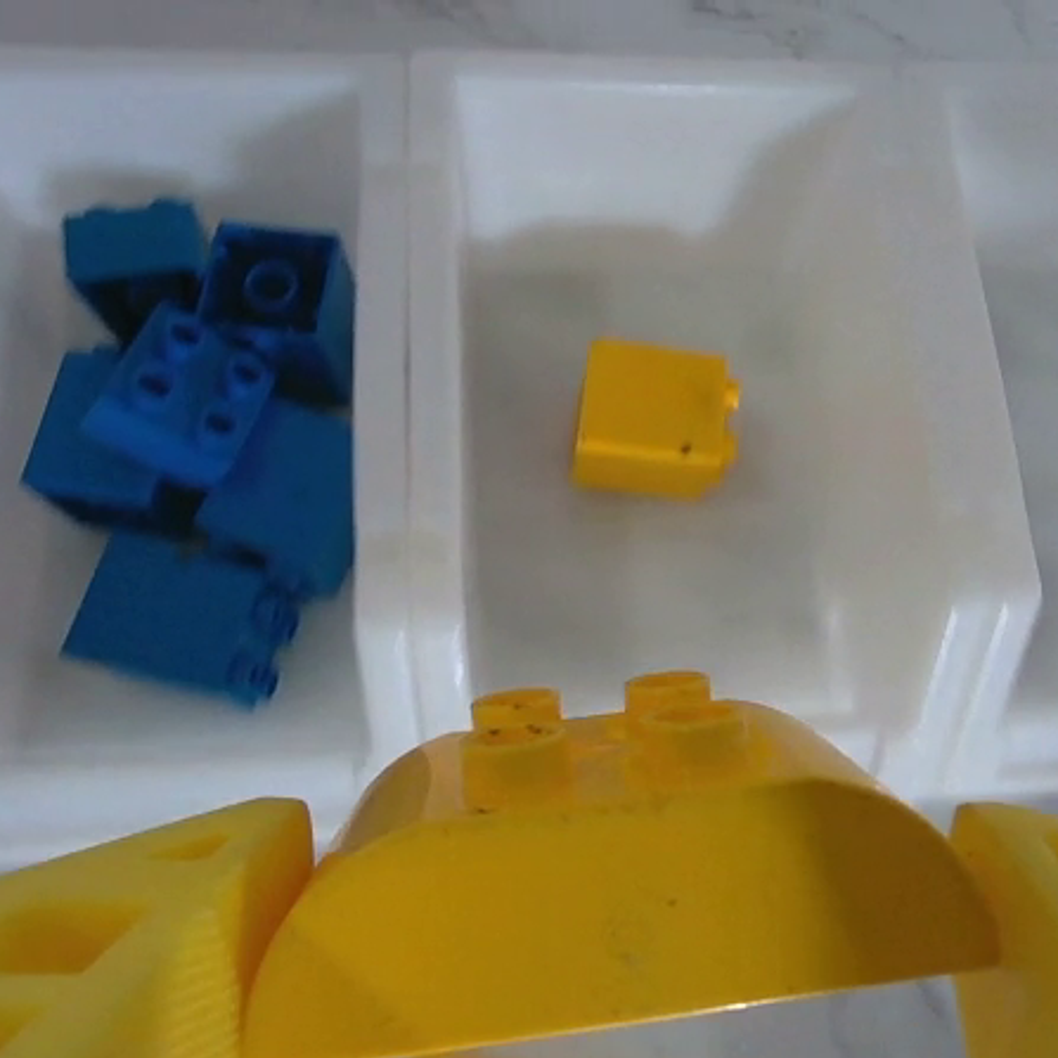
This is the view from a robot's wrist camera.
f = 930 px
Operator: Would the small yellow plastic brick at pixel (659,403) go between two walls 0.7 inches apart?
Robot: No.
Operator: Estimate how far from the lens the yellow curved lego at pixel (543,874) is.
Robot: 3 inches.
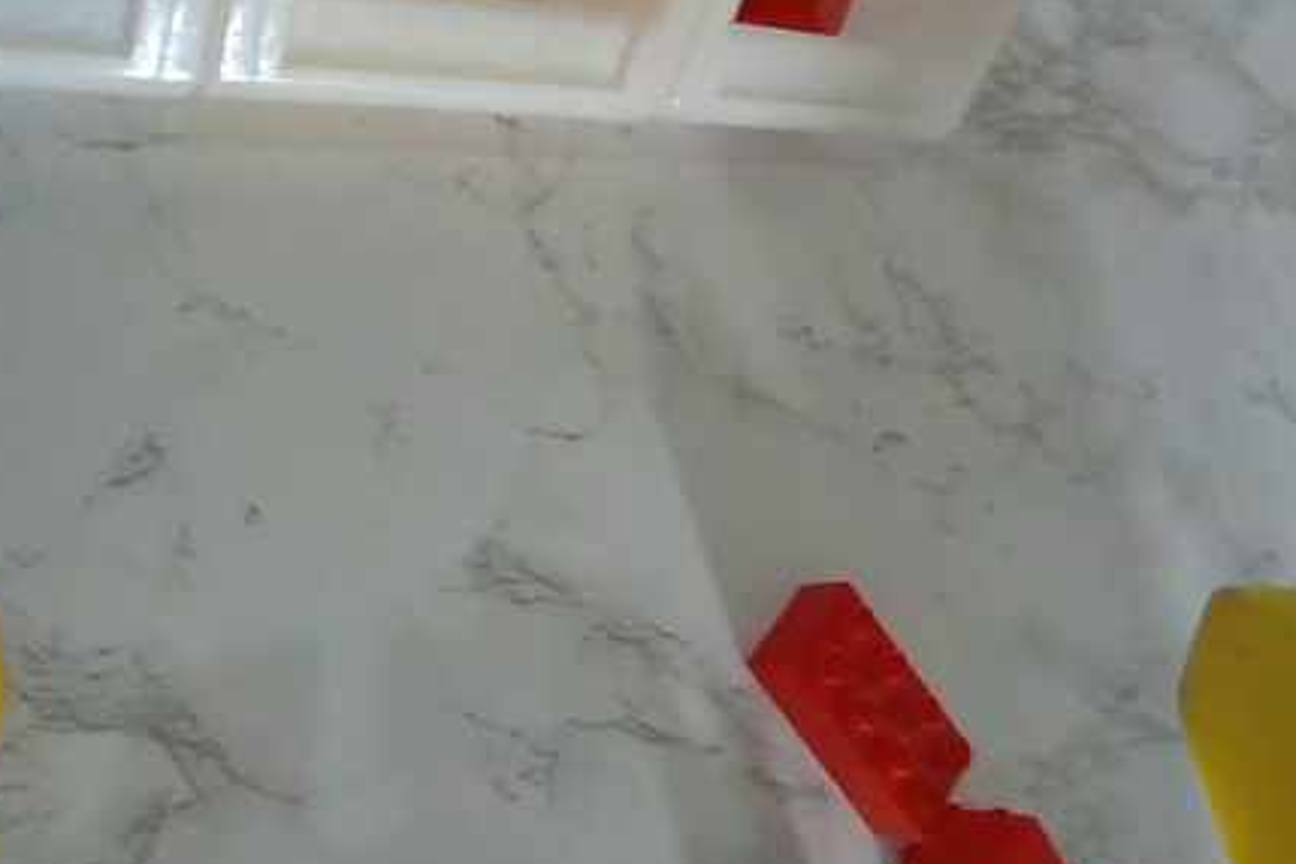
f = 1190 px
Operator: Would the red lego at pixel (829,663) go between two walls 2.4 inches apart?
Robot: Yes.
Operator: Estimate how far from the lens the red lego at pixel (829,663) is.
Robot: 12 inches.
